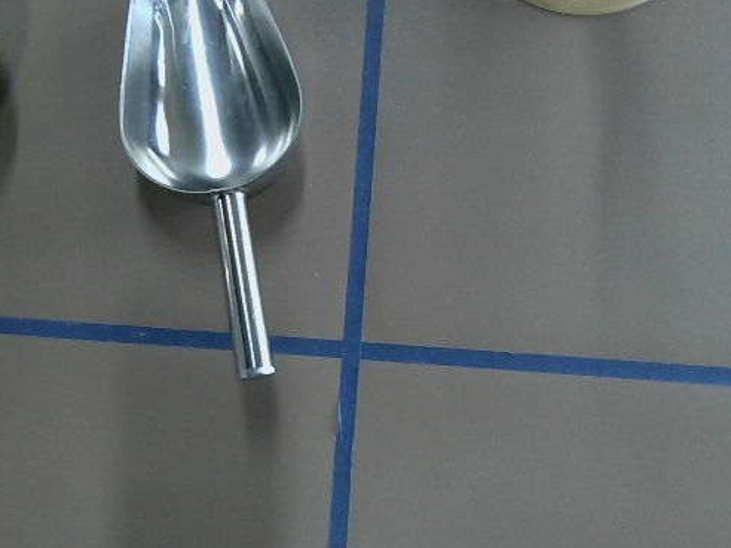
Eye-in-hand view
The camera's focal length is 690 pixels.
Operator: What is the distance between the camera and the spot at pixel x=443, y=213 in cm? Number only.
Robot: 39.5
Operator: Any idea how far the spot at pixel x=551, y=282 is from the steel scoop seen at x=210, y=103 in cm? Number only.
Robot: 21.6
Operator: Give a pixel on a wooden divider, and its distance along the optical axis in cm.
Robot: no wooden divider in this image
